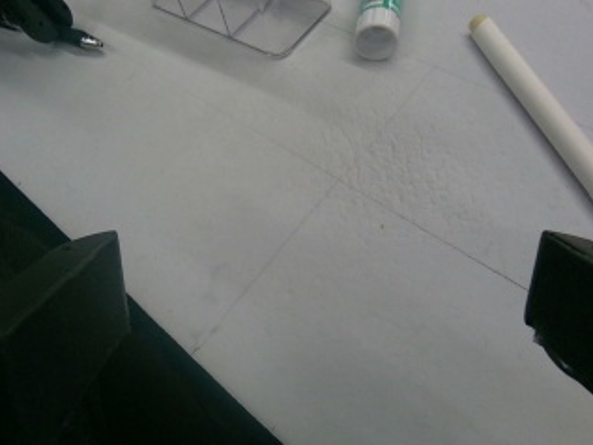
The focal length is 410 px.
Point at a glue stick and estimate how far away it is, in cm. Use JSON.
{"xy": [376, 28], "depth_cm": 22.0}
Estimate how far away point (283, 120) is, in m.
0.23
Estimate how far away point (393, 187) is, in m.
0.20
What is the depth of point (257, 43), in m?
0.26
